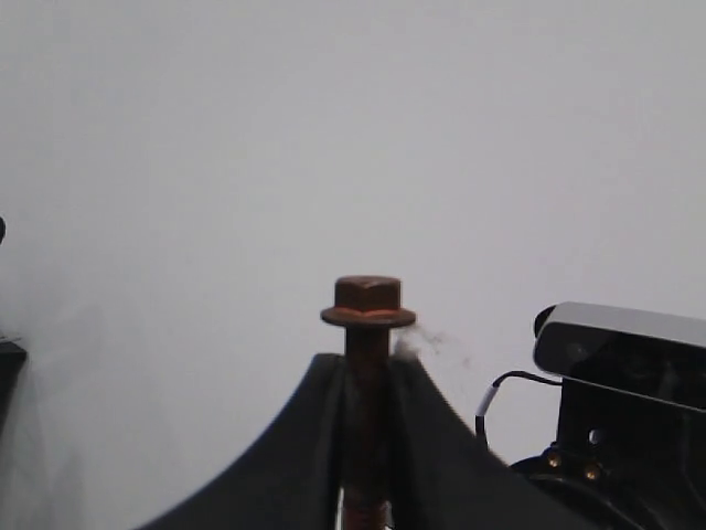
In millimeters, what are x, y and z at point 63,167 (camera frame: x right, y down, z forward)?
(-515, -131, 975)

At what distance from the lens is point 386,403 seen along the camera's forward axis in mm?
109

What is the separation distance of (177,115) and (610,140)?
63.1 cm

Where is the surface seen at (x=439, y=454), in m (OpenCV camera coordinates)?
(0.012, 0.030, 0.078)

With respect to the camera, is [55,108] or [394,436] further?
[55,108]

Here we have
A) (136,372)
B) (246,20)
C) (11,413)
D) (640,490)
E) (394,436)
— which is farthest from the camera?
(11,413)

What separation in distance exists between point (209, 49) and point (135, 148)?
21.1 cm

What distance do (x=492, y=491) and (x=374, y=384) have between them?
0.04m

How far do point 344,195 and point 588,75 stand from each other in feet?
1.10

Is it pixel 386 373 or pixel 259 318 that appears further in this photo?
pixel 259 318

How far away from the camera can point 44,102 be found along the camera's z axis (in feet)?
3.26

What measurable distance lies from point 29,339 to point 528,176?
3.152 feet

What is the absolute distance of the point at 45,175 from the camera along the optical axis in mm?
994

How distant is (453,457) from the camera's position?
7.7cm

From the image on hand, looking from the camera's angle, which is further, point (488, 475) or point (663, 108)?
point (663, 108)

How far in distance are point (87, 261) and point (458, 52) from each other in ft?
2.36

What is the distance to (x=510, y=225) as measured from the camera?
0.67 metres

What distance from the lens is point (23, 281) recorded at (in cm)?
104.2

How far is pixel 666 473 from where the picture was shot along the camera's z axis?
0.19 metres

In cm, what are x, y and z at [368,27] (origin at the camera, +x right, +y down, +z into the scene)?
(2.1, -28.7, 73.4)

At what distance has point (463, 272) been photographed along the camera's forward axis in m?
0.69

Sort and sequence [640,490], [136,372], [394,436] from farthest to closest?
1. [136,372]
2. [640,490]
3. [394,436]

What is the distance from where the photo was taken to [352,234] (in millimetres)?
754
